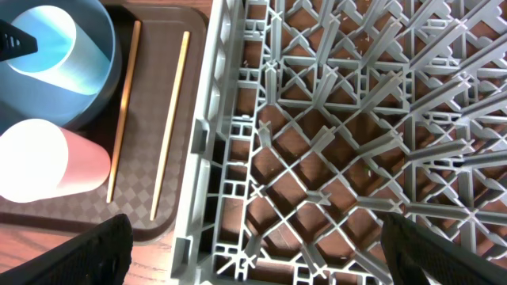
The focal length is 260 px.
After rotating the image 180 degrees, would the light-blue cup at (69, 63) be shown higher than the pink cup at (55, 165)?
No.

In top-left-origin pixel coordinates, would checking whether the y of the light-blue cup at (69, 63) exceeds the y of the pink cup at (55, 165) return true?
No.

